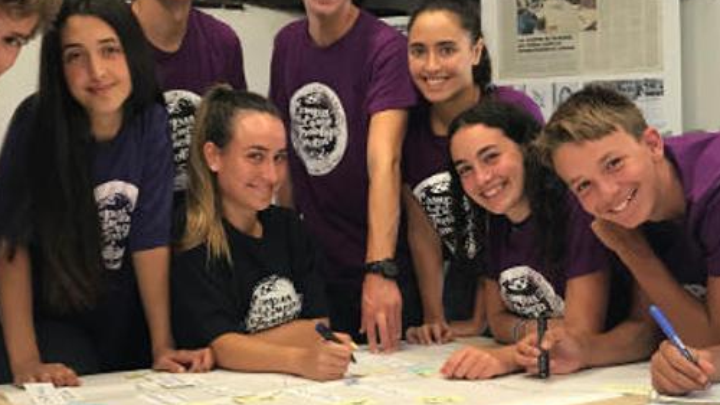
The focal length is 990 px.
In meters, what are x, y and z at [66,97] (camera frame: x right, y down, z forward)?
(-0.61, -0.22, 2.10)

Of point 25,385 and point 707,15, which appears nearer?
point 25,385

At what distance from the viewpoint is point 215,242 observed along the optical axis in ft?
7.15

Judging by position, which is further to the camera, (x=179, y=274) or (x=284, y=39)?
(x=284, y=39)

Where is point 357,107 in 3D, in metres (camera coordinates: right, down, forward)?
(-0.01, -0.25, 2.63)

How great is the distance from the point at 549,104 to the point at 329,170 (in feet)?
8.83

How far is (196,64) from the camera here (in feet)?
8.24

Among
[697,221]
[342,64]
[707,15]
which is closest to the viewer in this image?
[697,221]

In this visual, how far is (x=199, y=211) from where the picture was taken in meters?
2.23

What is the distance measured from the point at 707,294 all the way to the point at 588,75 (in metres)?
3.34

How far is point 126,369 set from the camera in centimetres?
231

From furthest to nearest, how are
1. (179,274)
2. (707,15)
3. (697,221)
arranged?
(707,15), (179,274), (697,221)

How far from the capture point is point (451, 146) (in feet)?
7.38

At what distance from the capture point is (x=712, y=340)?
185cm

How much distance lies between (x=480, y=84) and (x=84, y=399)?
134cm

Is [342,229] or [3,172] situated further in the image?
[342,229]

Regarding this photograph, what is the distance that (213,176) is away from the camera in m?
2.30

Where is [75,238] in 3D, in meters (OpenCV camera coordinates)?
(-0.58, 0.07, 2.04)

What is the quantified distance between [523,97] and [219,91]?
743 mm

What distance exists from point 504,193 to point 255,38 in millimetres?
3665

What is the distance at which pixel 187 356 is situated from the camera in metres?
2.06

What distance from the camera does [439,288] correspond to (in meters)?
2.57

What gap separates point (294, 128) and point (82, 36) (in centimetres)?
79
